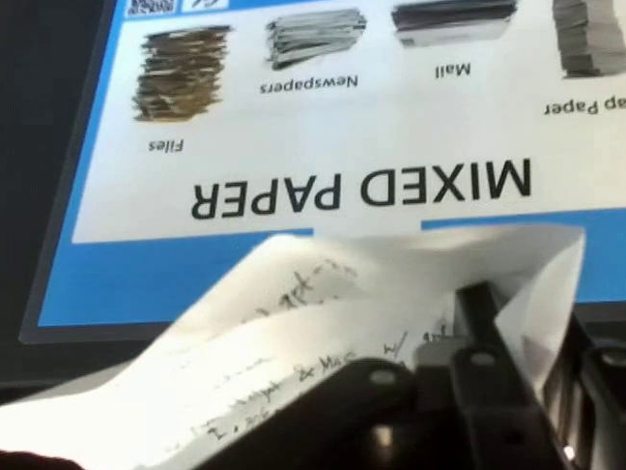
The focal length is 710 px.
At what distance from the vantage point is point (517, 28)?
1.041ft

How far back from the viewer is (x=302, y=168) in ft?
1.023

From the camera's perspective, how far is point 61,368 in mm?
299

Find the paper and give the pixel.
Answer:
[213, 381]

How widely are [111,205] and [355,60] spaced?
13.0cm

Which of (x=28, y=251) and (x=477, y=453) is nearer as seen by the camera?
(x=477, y=453)

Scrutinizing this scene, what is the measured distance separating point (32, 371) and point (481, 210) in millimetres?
194

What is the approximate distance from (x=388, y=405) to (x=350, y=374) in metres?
0.010

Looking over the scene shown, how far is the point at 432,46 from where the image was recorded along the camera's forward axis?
325mm

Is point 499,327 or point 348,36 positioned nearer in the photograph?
point 499,327

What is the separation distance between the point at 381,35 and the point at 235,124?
0.081 m

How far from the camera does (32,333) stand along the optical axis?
31.0 cm

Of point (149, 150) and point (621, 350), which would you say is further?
point (149, 150)

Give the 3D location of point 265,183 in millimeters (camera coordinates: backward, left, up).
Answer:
(-313, 20, 23)

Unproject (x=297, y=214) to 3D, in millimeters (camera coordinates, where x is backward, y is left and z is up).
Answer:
(-302, 6, 9)

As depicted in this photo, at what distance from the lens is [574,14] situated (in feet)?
1.028

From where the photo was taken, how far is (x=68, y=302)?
12.27 inches

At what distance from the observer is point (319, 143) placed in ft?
1.035
